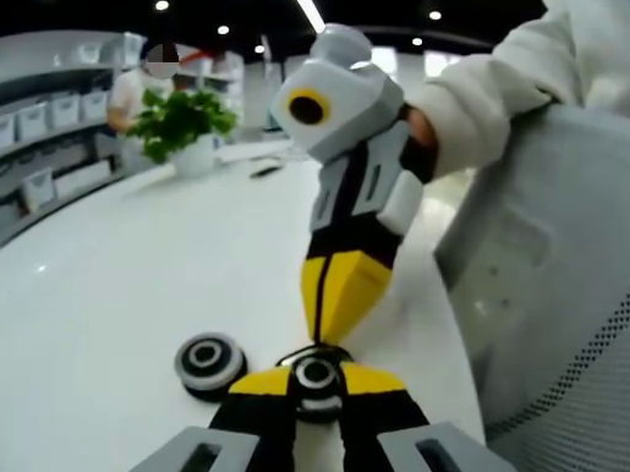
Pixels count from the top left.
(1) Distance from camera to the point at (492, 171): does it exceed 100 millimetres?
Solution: yes
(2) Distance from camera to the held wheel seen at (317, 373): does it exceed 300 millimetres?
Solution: no
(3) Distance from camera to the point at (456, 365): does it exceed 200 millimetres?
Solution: no
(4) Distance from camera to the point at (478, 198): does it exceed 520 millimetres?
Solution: no
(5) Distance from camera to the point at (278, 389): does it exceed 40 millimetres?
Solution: yes
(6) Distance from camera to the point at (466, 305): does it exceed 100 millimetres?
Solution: yes
